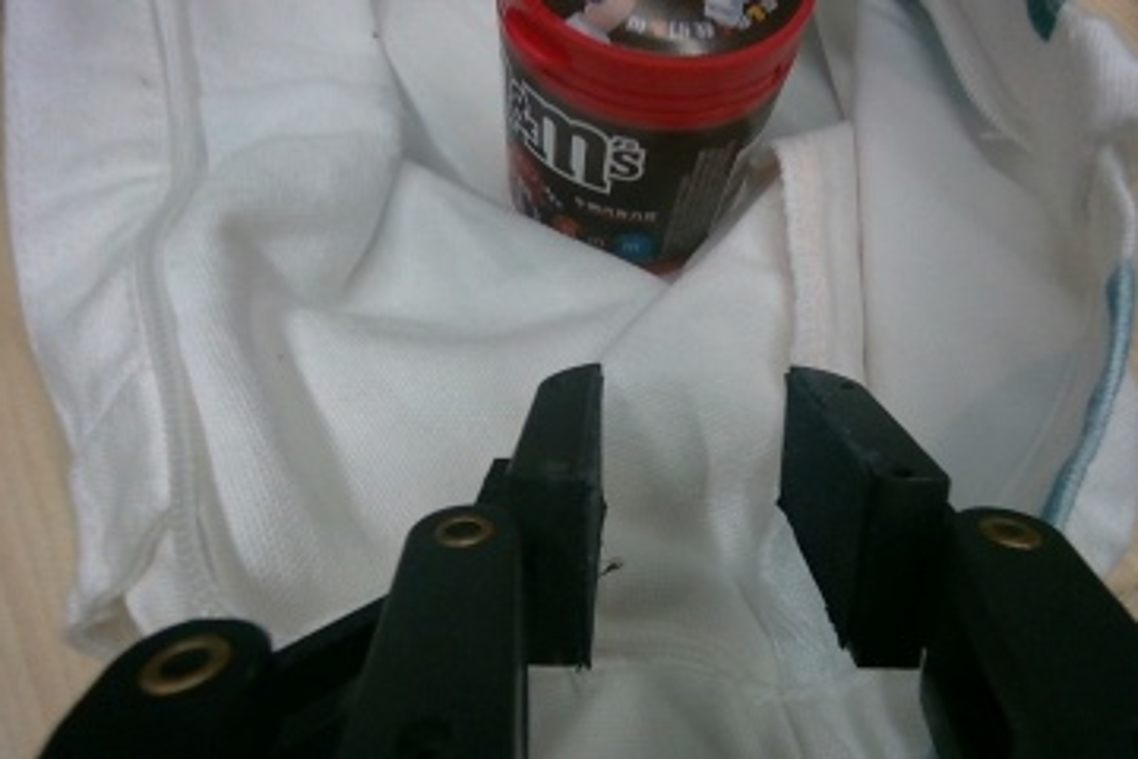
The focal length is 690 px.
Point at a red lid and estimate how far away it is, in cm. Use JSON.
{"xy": [643, 86], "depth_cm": 12.5}
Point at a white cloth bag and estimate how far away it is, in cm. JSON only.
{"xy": [308, 311], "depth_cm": 12.6}
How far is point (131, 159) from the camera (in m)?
0.142
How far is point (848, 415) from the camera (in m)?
0.085
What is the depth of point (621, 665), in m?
0.106
